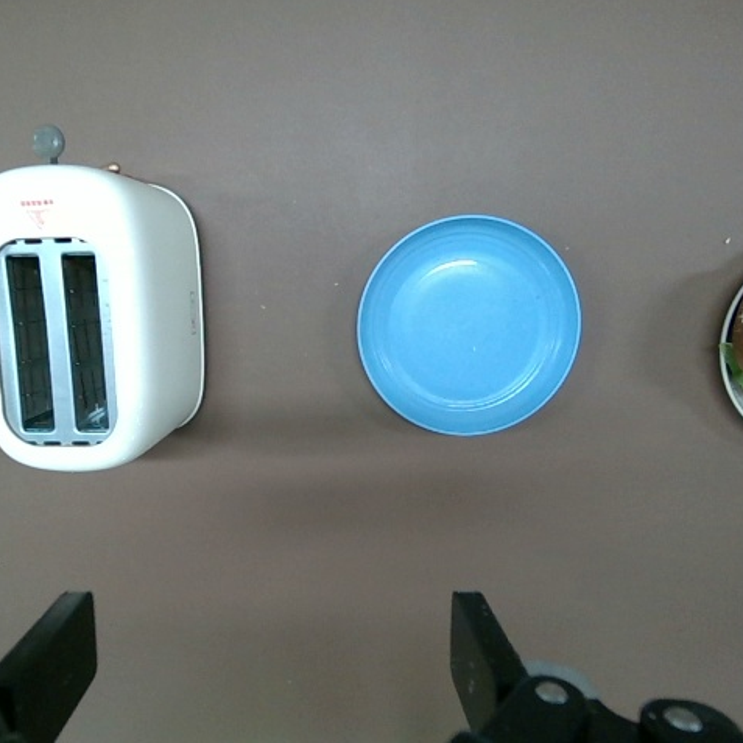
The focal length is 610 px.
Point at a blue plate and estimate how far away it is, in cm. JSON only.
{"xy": [469, 321], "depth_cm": 55.9}
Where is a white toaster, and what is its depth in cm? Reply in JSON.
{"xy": [84, 260], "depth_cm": 44.0}
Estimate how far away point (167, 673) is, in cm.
65.8
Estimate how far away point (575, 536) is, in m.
0.592
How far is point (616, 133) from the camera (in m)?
0.527
